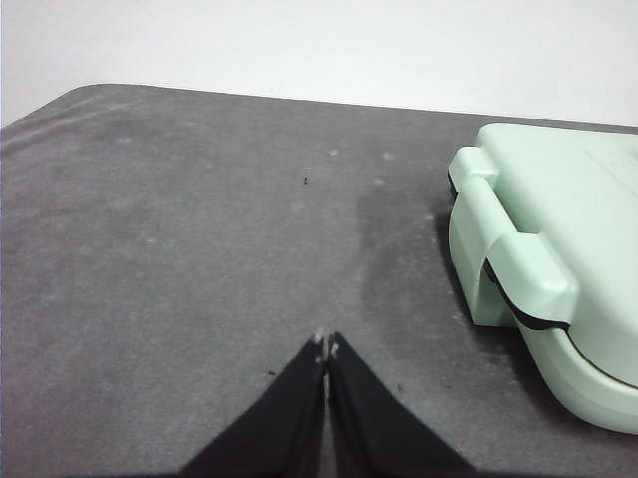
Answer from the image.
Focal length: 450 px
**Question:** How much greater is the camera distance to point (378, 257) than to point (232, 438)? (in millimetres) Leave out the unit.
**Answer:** 283

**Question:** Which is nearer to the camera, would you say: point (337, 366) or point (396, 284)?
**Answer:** point (337, 366)

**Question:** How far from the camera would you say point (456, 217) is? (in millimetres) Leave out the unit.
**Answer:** 327

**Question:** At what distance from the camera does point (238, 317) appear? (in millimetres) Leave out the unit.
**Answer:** 290

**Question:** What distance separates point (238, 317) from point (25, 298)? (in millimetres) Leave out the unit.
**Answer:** 136

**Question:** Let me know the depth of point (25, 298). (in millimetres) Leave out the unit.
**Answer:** 290

